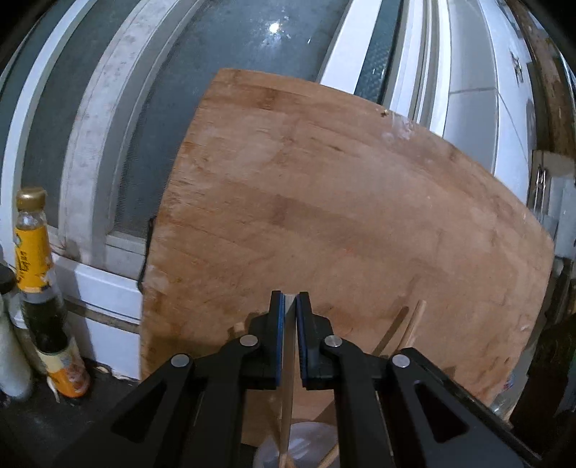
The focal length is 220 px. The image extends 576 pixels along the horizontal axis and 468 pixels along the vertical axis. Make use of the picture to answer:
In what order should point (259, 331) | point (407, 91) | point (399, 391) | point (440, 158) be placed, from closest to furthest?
point (399, 391) → point (259, 331) → point (440, 158) → point (407, 91)

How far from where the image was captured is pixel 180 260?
0.167 m

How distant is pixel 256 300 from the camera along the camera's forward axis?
166mm

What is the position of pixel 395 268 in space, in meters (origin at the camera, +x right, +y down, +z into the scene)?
(0.087, 0.022, 0.160)

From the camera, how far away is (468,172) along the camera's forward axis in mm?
151

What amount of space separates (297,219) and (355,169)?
0.059 meters

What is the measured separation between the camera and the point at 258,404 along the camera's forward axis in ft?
0.565

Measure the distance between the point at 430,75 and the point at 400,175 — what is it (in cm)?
27.5

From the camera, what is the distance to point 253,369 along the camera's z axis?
69mm

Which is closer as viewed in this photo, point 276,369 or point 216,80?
point 276,369

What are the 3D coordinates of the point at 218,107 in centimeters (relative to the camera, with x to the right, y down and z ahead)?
(-5.7, -11.3, 15.7)

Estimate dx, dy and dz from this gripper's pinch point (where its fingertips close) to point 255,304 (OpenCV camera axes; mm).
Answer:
(-23, 16, 35)

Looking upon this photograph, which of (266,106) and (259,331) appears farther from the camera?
(266,106)

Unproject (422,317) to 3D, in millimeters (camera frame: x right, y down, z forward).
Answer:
(121, 69, 161)

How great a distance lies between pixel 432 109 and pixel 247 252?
1.078 feet

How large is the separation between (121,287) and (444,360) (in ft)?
1.140

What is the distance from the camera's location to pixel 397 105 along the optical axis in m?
0.270

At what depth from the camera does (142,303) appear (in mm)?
172

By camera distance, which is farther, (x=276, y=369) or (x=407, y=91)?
(x=407, y=91)

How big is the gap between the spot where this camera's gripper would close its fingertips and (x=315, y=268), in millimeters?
41

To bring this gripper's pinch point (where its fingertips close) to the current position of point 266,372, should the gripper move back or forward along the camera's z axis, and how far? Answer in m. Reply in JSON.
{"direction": "back", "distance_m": 0.062}

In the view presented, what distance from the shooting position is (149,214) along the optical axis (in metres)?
0.242

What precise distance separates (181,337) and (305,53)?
0.314m

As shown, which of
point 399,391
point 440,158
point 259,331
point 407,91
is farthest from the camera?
point 407,91

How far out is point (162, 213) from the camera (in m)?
0.165

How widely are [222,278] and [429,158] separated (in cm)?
20.0

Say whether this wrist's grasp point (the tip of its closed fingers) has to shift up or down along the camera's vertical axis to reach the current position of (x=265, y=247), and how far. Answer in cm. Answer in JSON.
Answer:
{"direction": "up", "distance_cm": 2.9}
